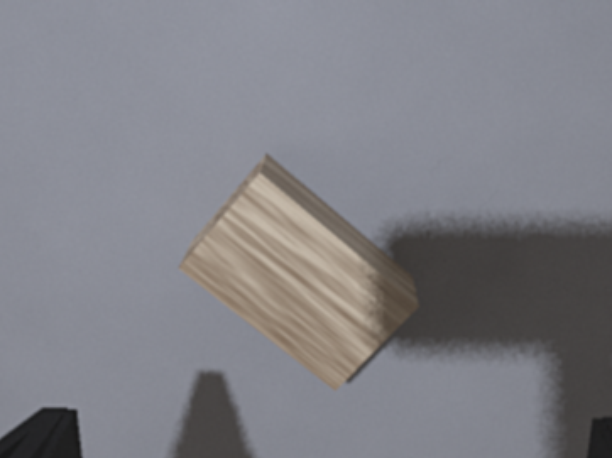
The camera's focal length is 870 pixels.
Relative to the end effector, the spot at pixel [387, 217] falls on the right.
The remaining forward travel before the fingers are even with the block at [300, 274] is 7 cm.
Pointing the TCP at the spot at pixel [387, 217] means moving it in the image up.
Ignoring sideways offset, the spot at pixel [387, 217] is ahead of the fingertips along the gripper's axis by 10 cm.
